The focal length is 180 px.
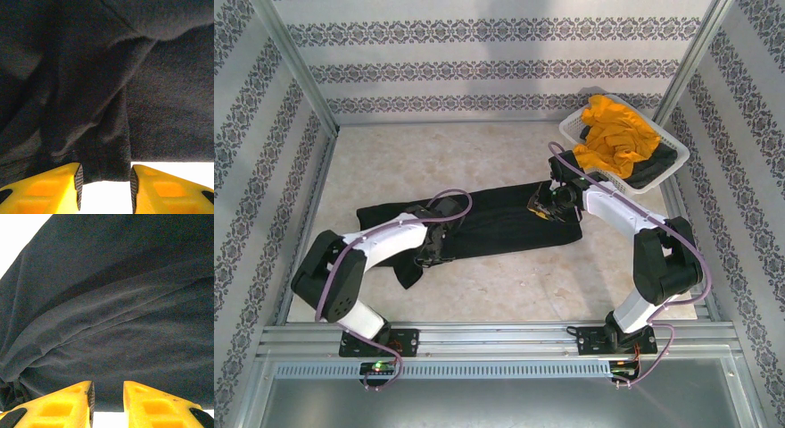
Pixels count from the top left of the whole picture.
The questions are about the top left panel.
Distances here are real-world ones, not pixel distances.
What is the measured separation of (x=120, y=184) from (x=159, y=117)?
0.055m

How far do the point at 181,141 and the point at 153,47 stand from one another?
55 mm

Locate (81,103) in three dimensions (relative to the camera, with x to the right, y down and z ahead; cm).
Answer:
(-1.2, -0.2, 8.3)

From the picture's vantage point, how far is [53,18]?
0.243ft

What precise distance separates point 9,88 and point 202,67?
95 mm

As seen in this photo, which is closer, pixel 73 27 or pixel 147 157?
pixel 73 27

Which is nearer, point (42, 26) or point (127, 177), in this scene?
point (42, 26)

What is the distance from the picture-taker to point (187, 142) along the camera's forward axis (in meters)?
0.101

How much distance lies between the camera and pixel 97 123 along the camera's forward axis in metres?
0.090

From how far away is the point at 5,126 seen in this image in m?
0.088

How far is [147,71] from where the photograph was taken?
0.086 m

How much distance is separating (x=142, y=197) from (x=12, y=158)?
2.70 inches

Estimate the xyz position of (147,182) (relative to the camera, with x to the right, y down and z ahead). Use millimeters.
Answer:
(16, 30, 70)

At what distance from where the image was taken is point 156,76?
87mm

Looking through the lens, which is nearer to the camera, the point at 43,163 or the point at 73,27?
the point at 73,27

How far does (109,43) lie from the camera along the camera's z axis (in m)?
0.073

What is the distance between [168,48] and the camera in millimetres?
83
